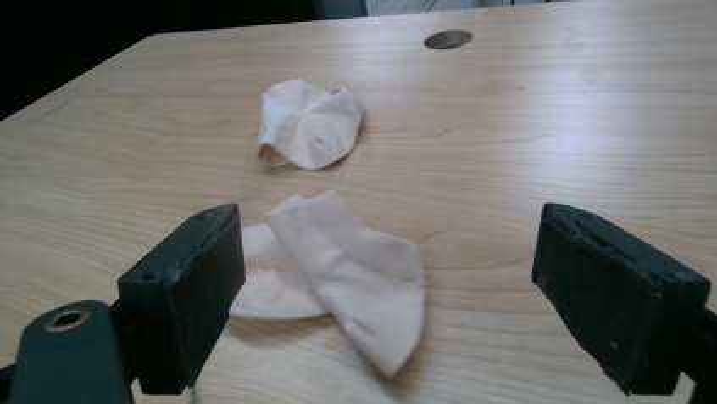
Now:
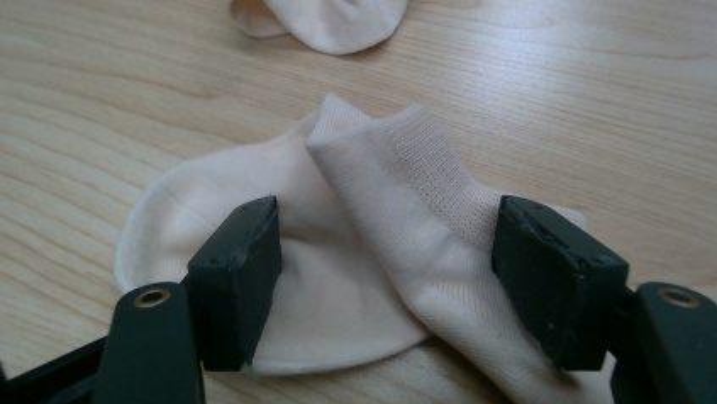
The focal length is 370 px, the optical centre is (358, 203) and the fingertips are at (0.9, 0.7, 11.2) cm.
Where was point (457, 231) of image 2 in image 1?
[348, 254]
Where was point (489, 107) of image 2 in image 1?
[398, 185]
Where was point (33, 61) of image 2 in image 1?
[166, 195]
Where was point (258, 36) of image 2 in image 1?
[275, 166]
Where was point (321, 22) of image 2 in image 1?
[308, 155]
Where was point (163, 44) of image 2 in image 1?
[227, 178]
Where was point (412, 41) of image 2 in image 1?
[361, 156]
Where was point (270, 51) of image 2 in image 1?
[281, 173]
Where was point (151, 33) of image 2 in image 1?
[222, 173]
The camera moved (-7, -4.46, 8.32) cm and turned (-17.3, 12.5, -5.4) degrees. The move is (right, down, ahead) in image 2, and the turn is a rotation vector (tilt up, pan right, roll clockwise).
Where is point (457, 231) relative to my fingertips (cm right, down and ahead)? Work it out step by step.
In image 1: (348, 254)
Lens distortion: small
Corrected for the turn = (348, 254) rotated by (17.3, -12.5, 5.4) degrees = (265, 136)
Shift in x = 265 - 457 = -192 px
Pixels from centre = 265 - 358 = -93 px
Depth = (focal length * move right - pixels from centre * move ahead) / shift = (370 * (-7) - (-93) * 8.32) / (-192) = (-2590 - (-773.76)) / (-192) = -1816.24 / (-192) = 9.5 cm
Right of the camera = (x - centre x) * depth / focal length = (457 - 358) * 9.5 / 370 = 2.5 cm
Down from the camera = (y - centre y) * depth / focal length = (231 - 203) * 9.5 / 370 = 0.7 cm
Offset = (right, down, depth) - fingertips = (2.5, 0.7, 9.5) - (0.9, 0.7, 11.2) = (1.6, 0.0, -1.7) cm
Is that point where the fingertips would close? yes
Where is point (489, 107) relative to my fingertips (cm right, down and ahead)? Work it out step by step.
In image 1: (398, 185)
Lens distortion: small
Corrected for the turn = (398, 185) rotated by (17.3, -12.5, 5.4) degrees = (324, 68)
Shift in x = 324 - 489 = -165 px
Pixels from centre = 324 - 358 = -34 px
Depth = (focal length * move right - pixels from centre * move ahead) / shift = (370 * (-7) - (-34) * 8.32) / (-165) = (-2590 - (-282.88)) / (-165) = -2307.12 / (-165) = 14.0 cm
Right of the camera = (x - centre x) * depth / focal length = (489 - 358) * 14.0 / 370 = 5.0 cm
Down from the camera = (y - centre y) * depth / focal length = (107 - 203) * 14.0 / 370 = -3.6 cm
Offset = (right, down, depth) - fingertips = (5.0, -3.6, 14.0) - (0.9, 0.7, 11.2) = (4.1, -4.3, 2.8) cm
Is that point where the fingertips would close? no
